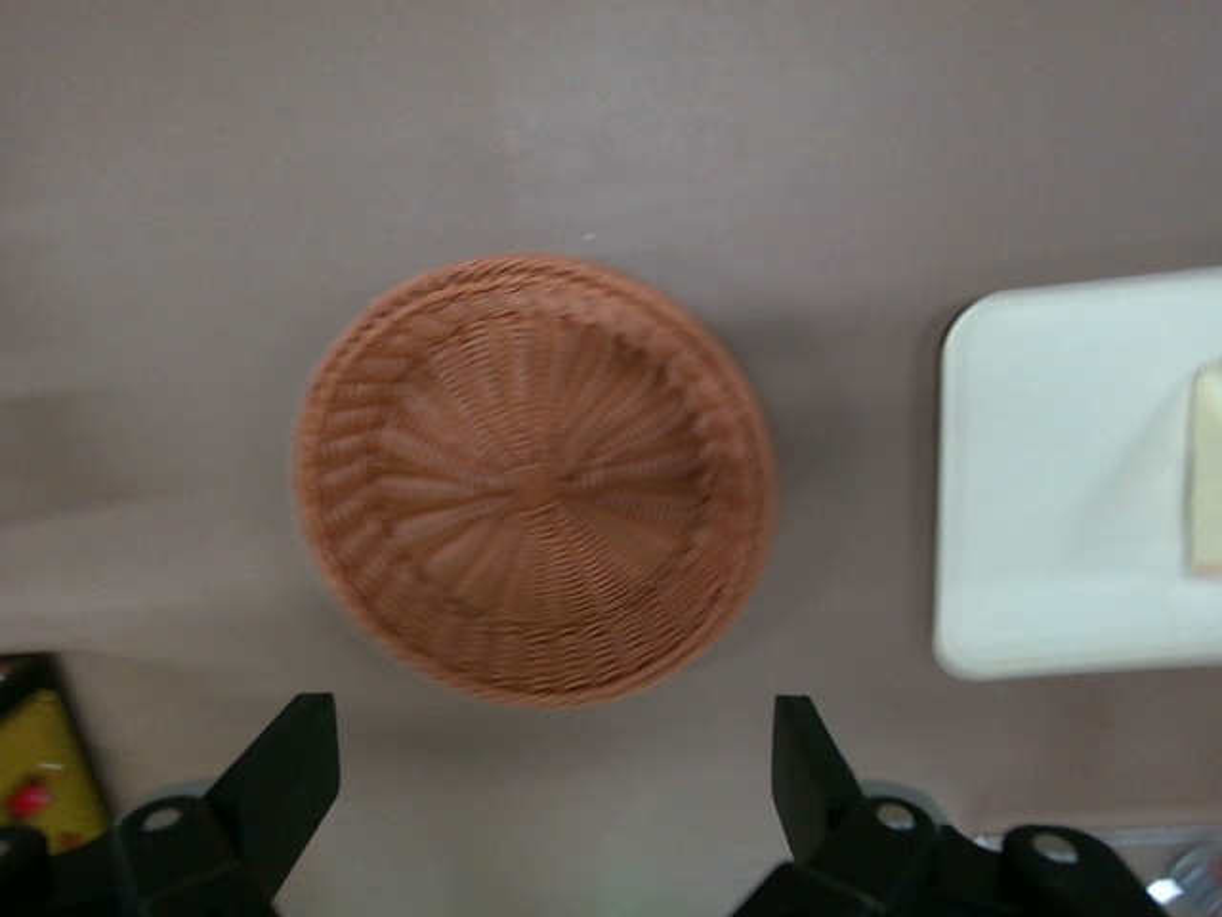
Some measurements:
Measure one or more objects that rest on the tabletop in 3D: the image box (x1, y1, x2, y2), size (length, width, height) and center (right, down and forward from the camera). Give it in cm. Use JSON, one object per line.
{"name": "brown wicker basket", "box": [296, 256, 775, 707], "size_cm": [28.1, 28.1, 5.9], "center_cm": [-4.7, 2.0, 47.2]}

